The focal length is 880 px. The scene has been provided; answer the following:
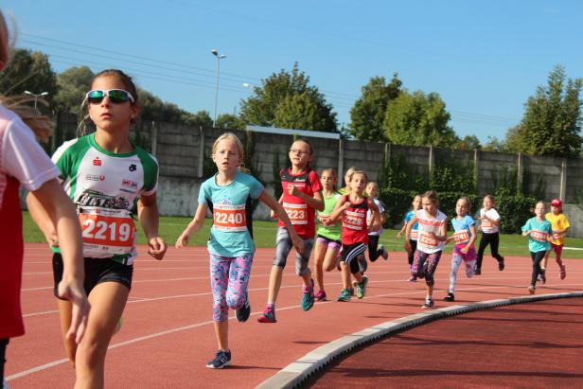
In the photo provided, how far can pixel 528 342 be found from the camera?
957 cm

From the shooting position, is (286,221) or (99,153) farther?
(286,221)

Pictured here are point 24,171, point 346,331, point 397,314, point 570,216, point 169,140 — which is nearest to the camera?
point 24,171

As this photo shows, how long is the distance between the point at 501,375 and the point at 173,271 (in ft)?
30.9

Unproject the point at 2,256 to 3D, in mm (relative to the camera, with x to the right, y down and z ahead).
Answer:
(-903, 192, 2734)

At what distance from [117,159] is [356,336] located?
4.37 metres

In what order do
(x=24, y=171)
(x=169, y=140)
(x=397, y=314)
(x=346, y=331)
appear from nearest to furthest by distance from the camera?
(x=24, y=171), (x=346, y=331), (x=397, y=314), (x=169, y=140)

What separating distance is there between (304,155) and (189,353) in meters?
3.05

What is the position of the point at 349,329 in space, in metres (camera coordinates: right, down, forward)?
(0.65, 1.52, 9.82)

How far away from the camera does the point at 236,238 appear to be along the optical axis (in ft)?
24.2

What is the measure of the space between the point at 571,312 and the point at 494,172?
37981 mm

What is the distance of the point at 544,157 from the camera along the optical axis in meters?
51.3

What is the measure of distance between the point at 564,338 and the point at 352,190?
3479 mm

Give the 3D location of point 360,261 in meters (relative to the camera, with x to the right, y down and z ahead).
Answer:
(1.13, 1.11, 14.40)

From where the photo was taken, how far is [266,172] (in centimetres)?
4553

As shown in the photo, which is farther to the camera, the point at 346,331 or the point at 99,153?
the point at 346,331

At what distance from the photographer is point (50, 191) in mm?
2791

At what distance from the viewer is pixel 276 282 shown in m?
9.32

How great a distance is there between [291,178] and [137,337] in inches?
107

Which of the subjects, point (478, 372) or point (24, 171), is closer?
point (24, 171)

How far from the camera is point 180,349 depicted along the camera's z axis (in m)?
7.80

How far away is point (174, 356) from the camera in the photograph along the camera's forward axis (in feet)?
24.4

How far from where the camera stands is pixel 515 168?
50125 mm
